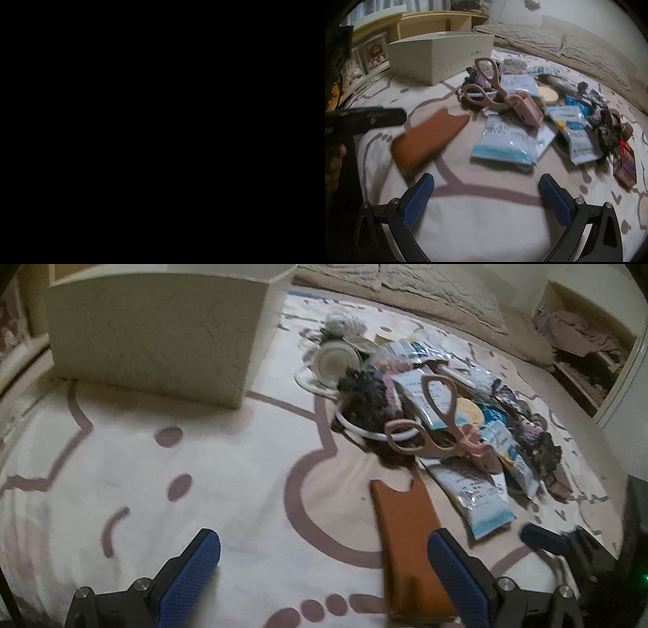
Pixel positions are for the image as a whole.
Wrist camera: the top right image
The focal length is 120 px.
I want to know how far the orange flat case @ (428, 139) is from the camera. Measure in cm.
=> About 12.4 cm.
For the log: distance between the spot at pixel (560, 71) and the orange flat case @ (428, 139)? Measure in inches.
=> About 15.9 in.
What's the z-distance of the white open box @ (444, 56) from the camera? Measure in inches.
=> About 9.0 in.
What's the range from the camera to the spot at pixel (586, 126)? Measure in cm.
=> About 14.1 cm.
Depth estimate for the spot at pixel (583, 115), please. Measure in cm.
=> About 14.9 cm.
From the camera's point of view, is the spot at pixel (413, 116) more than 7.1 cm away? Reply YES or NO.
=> YES.
